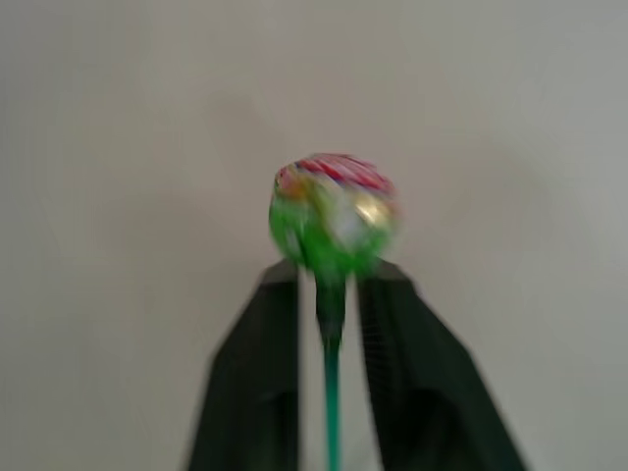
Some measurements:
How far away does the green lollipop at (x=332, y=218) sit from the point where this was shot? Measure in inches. Estimated at 3.0 in.
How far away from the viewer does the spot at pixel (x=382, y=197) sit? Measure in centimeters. Maybe 7.9 cm.
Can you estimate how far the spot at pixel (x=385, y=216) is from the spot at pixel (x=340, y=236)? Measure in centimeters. Looks like 1.0 cm.
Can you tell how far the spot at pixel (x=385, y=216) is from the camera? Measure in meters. The spot at pixel (x=385, y=216) sits about 0.078 m away.
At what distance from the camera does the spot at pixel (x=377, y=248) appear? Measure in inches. Somewhere near 3.0 in.
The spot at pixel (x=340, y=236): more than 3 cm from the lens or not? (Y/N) Y
